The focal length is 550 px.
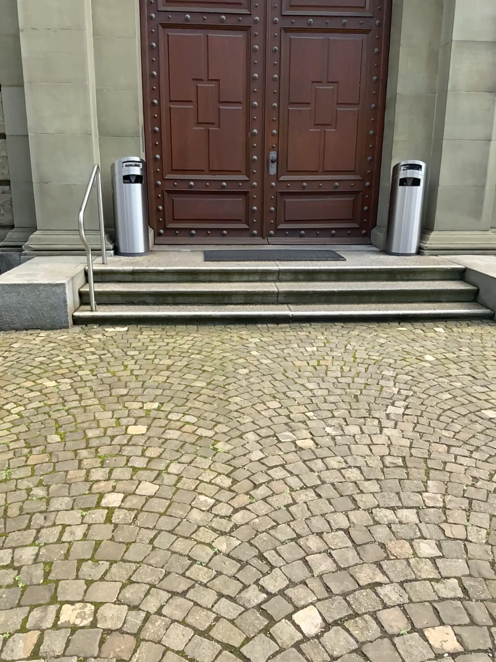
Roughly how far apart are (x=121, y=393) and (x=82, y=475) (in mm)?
903

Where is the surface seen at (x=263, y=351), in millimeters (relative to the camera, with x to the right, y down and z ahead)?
(123, 207, 4062)

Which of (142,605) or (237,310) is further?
(237,310)

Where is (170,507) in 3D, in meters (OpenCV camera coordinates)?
(-0.32, 0.76, 2.26)

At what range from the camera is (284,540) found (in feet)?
6.79

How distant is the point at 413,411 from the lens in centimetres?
309

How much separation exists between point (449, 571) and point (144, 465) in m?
1.36

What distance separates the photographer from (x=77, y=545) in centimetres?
204

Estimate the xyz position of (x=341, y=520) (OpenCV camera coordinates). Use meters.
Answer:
(0.38, 0.78, 2.19)

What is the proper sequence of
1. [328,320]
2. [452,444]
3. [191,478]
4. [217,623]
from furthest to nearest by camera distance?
[328,320]
[452,444]
[191,478]
[217,623]

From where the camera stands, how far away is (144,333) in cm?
450

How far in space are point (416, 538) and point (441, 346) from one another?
2.23 m

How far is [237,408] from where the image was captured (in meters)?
3.16

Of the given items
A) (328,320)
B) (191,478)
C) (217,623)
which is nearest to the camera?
(217,623)

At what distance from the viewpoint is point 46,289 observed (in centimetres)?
468

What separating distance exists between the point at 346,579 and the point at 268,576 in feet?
0.88

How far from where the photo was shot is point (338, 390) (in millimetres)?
3393

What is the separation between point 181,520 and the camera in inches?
85.9

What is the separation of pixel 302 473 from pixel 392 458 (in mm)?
460

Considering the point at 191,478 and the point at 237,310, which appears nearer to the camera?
the point at 191,478

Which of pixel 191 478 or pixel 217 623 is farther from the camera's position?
pixel 191 478

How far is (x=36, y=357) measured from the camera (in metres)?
3.93

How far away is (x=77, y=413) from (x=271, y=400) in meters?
1.11
